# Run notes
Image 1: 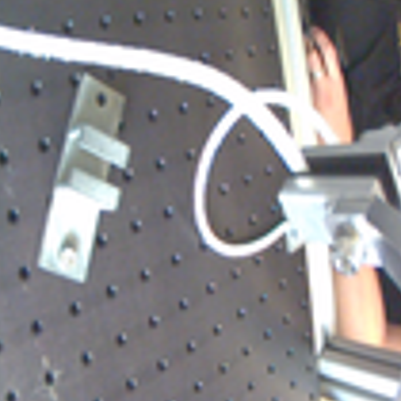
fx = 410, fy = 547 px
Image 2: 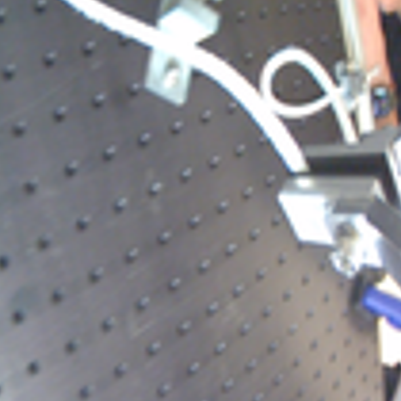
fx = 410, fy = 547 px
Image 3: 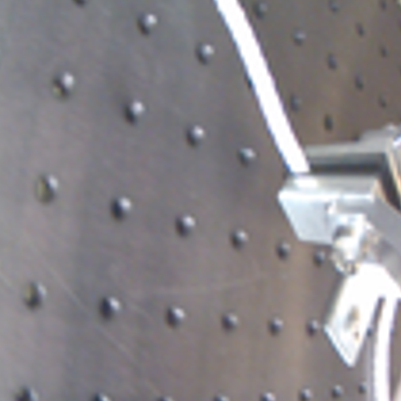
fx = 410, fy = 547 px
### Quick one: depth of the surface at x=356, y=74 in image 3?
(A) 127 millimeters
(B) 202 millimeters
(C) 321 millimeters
B

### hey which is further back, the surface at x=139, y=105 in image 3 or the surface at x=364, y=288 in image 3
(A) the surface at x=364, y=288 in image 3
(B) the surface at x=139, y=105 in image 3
A

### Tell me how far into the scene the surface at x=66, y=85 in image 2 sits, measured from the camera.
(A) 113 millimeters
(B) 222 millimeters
B

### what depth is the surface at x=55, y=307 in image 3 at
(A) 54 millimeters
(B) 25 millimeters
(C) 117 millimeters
C

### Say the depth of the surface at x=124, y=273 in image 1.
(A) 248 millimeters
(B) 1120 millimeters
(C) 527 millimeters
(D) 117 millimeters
A

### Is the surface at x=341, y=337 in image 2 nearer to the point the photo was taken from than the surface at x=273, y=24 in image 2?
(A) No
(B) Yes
A

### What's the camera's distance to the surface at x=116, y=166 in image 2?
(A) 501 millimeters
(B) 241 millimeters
B

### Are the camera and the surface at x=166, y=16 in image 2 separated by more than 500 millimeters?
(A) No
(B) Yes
A

